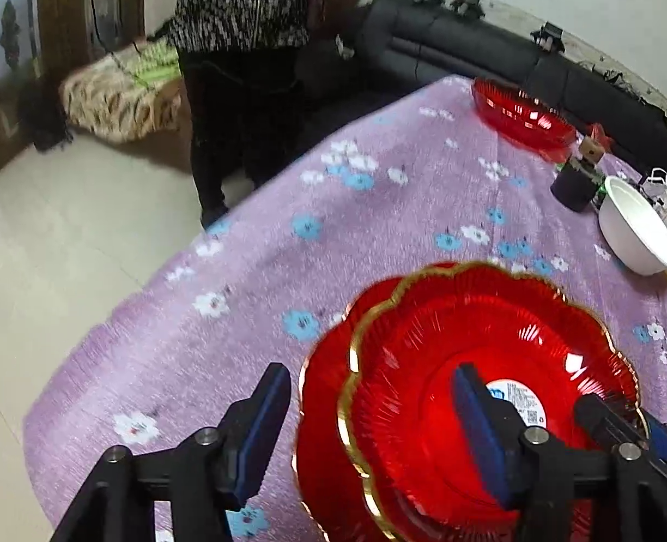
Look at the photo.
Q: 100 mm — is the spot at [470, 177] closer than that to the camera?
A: No.
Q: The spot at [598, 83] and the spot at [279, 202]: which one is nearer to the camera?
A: The spot at [279, 202].
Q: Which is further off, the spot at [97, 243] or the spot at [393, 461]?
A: The spot at [97, 243].
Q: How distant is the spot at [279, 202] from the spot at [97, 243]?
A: 1327 mm.
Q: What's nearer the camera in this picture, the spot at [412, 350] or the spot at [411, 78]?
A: The spot at [412, 350].
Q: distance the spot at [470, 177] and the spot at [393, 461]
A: 312 mm.
